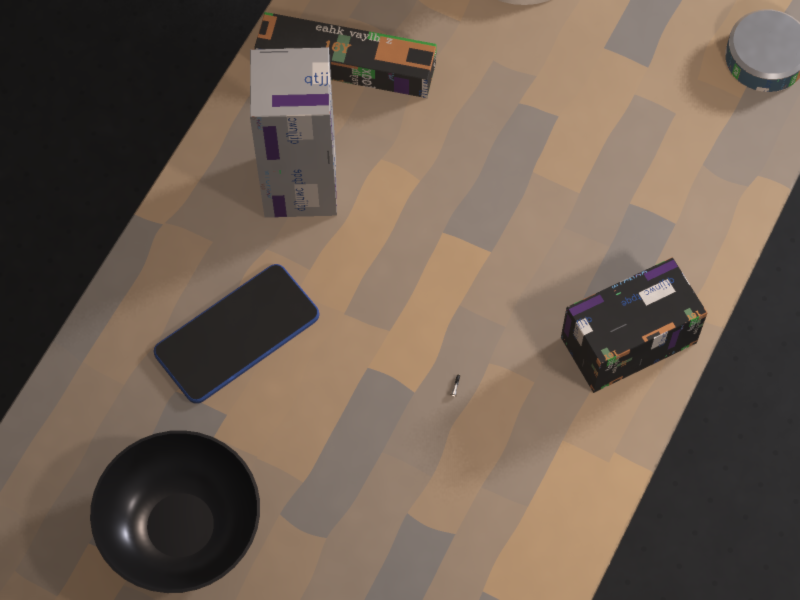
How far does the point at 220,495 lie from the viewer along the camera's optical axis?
1825 mm

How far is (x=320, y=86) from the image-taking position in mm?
1780

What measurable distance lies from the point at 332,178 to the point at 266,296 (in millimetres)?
136

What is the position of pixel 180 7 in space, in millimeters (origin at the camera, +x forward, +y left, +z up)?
(2793, 319, 426)

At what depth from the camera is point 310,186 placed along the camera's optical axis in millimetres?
1896

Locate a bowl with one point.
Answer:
(175, 511)

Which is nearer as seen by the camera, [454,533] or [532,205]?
[454,533]

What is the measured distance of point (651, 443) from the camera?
185.5cm

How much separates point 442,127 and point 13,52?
3.239 ft

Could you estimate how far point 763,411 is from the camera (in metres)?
2.534

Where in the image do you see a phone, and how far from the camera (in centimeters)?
(236, 333), 189.4 centimeters

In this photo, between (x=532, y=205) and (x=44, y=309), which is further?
(x=44, y=309)

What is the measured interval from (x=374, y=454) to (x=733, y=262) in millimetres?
415

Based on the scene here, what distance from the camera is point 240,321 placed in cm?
189.9

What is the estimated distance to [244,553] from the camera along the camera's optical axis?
175.9 cm

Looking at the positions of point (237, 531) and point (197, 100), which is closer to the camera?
point (237, 531)

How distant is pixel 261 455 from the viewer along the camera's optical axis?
72.84 inches

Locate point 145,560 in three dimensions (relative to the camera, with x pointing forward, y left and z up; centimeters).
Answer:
(179.9, 23.8, -24.4)

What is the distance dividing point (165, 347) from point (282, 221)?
181mm
